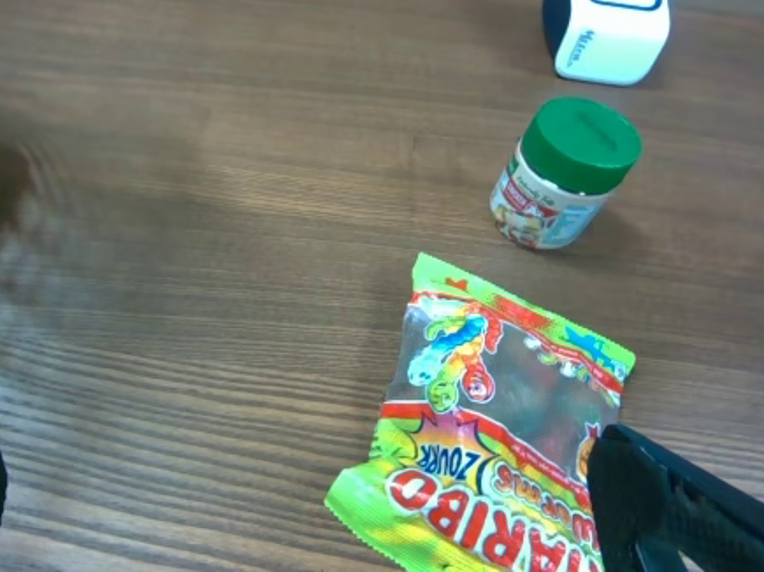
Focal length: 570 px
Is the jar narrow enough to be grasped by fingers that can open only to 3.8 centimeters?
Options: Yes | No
No
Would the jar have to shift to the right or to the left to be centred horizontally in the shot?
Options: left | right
left
